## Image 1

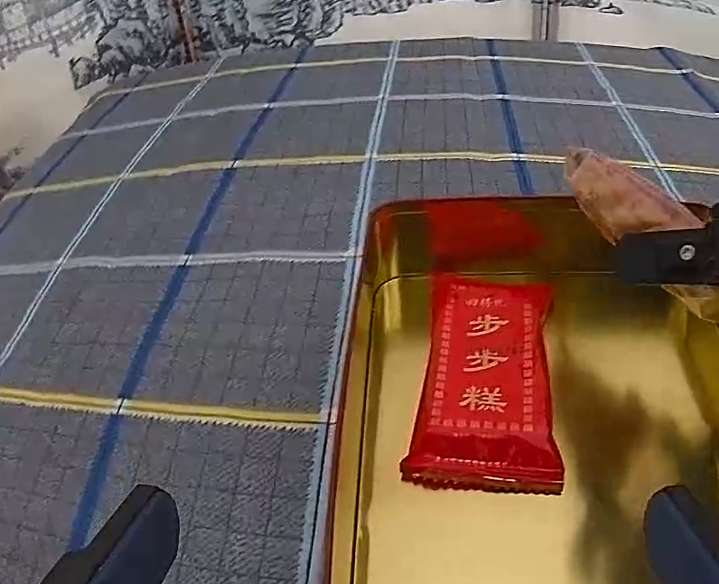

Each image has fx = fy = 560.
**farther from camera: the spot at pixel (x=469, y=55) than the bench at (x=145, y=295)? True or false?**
true

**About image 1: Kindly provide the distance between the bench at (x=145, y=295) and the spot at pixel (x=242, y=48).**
538 millimetres

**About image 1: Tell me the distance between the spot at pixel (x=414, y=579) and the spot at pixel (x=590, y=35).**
738 millimetres

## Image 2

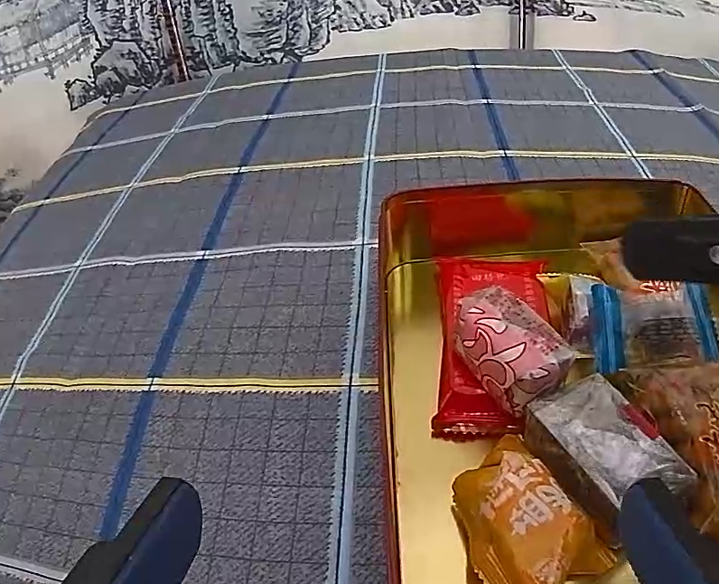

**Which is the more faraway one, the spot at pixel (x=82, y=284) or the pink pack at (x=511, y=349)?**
the spot at pixel (x=82, y=284)

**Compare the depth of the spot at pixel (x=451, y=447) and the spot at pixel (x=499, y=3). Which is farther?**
the spot at pixel (x=499, y=3)

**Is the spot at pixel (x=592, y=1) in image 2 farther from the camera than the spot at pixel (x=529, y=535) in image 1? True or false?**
true

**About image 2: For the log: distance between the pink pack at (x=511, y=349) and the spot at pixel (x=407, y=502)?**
72 millimetres

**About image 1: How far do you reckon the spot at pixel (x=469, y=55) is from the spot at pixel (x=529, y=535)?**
496 millimetres

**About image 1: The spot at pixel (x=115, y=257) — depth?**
343 millimetres

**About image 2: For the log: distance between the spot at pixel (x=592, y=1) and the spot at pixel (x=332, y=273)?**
638 millimetres

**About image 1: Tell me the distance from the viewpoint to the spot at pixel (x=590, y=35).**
669 millimetres

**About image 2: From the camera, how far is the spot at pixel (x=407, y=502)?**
207 millimetres

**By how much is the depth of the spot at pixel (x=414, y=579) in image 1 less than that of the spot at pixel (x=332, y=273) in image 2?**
145 millimetres

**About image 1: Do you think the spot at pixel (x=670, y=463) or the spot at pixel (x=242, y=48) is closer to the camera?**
the spot at pixel (x=670, y=463)

